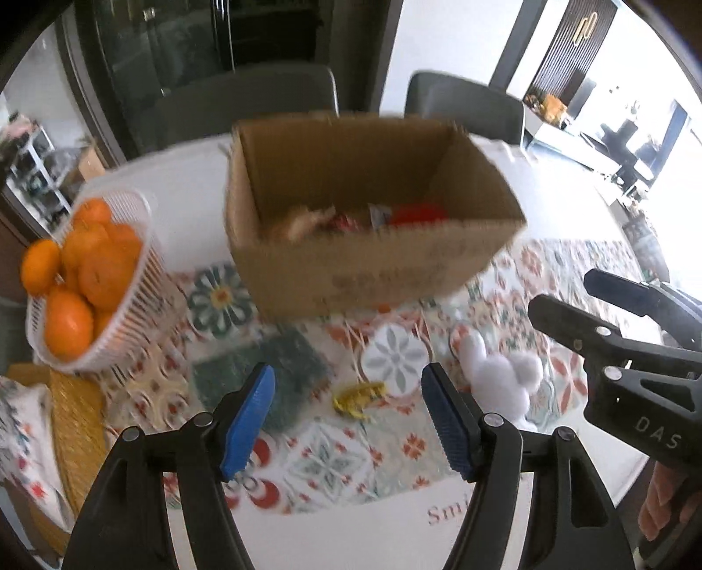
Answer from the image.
The spot at x=202, y=300 appears at a camera distance of 286 mm.
The depth of the spot at x=123, y=242 is 243 mm.
The spot at x=468, y=132 sits 520 mm from the camera.
The camera is separated from the spot at x=123, y=291 by 195 mm.
Between the spot at x=266, y=251 and the spot at x=166, y=380, the one that comes first in depth is the spot at x=266, y=251.
Relative to the camera, the spot at x=317, y=296 sits at a depth of 231 mm.
Between the spot at x=166, y=380 and the spot at x=202, y=300, the distance is 105 mm.
The spot at x=468, y=132 and the spot at x=123, y=242 sit about 718 mm from each other.
